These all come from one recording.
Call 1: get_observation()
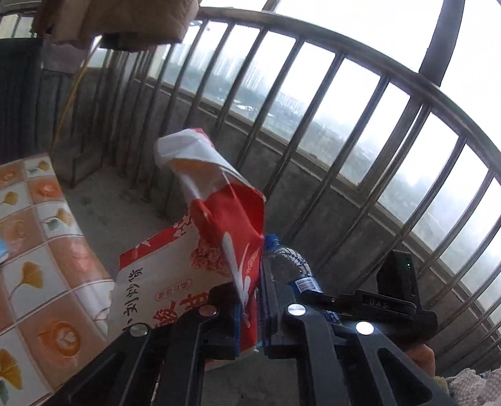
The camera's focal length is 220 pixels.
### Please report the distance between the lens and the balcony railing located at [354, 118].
55.6 centimetres.

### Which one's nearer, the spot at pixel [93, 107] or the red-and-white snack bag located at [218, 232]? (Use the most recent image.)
The red-and-white snack bag located at [218, 232].

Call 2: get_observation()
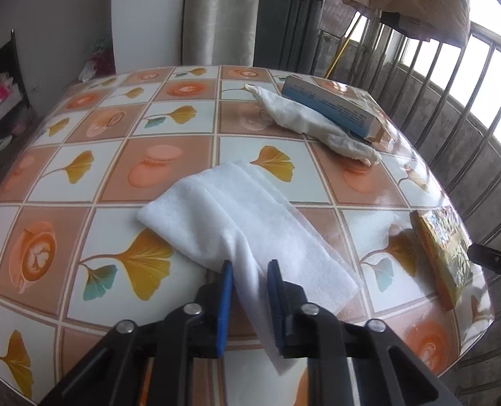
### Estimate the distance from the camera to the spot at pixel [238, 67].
39.3 centimetres.

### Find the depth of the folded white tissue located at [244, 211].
14.9 centimetres.

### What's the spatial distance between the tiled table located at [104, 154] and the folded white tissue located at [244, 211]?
15.3 centimetres.

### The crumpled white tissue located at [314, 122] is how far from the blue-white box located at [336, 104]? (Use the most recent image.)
3.8 centimetres.

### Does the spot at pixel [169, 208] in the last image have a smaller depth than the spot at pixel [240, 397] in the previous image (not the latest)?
Yes.

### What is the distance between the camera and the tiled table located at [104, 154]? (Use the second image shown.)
17.9 centimetres.

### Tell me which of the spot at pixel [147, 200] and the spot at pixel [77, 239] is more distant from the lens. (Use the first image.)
The spot at pixel [147, 200].

